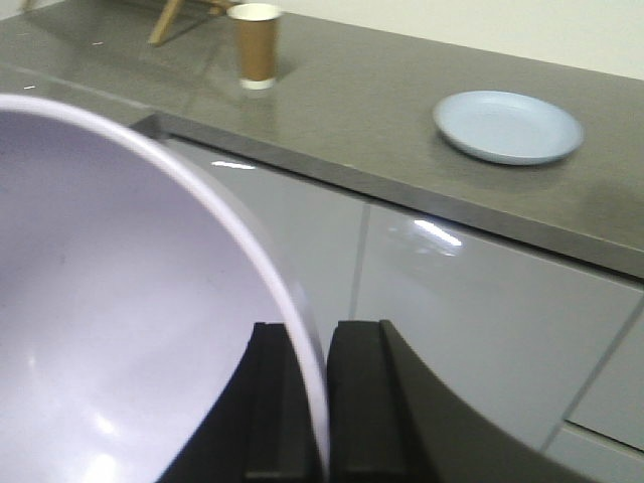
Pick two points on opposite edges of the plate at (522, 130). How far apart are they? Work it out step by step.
Actual span ≈ 23.2 cm
Endpoints: (434, 117), (582, 139)
Span in the image = √((582 − 434)² + (139 − 117)²) = 150 px
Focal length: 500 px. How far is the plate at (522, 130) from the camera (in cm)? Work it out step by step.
Depth = focal length × actual span / span in the image = 500 × 23.2 / 150 = 77.3 cm
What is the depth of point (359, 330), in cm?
11.0
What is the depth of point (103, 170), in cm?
13.6
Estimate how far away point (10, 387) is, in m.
0.157
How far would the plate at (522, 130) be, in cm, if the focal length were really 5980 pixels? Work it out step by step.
Depth = focal length × actual span / span in the image = 5980 × 23.2 / 150 = 924.9 cm
